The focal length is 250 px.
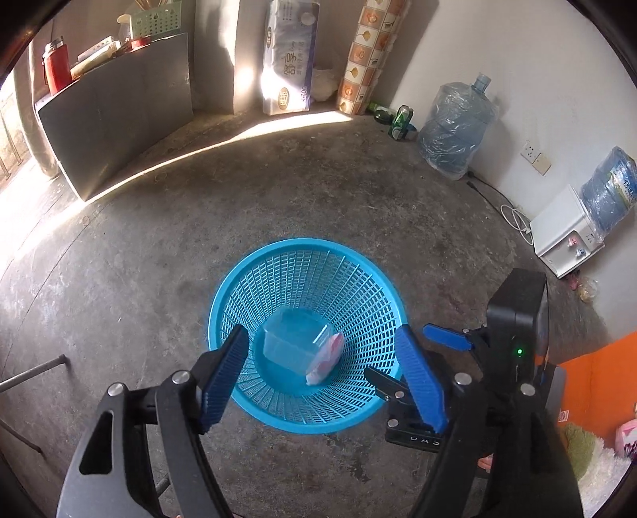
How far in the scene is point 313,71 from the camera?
77.6cm

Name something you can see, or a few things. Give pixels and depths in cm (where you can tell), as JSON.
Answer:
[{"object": "flat pink-and-white packet", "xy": [327, 359], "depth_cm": 39.2}, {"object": "clear plastic container", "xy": [289, 347]}, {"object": "patterned roll", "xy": [368, 56]}, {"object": "blue basket", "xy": [307, 255], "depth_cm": 34.5}, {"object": "green can", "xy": [402, 122], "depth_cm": 83.1}, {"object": "large water jug", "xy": [458, 128]}]

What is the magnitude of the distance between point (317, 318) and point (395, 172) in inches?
23.99

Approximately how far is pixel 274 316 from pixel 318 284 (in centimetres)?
10.8

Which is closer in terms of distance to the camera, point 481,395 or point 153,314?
point 481,395

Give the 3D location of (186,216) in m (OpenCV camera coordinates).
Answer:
(-0.331, -0.131, 0.541)

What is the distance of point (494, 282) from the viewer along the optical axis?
25.62 inches

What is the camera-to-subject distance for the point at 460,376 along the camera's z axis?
0.241 ft

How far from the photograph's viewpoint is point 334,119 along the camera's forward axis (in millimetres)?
892

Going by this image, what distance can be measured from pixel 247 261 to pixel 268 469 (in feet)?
1.24

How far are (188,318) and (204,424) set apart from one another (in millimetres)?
440

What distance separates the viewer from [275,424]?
229mm

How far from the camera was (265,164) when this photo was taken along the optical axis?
677 millimetres

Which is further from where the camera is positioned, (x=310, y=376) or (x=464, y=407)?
(x=310, y=376)

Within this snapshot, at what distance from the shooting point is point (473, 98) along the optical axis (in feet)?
1.94

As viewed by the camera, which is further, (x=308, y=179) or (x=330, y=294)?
(x=308, y=179)

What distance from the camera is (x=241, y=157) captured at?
676 mm

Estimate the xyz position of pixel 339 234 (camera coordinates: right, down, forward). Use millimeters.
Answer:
(49, -85, 602)
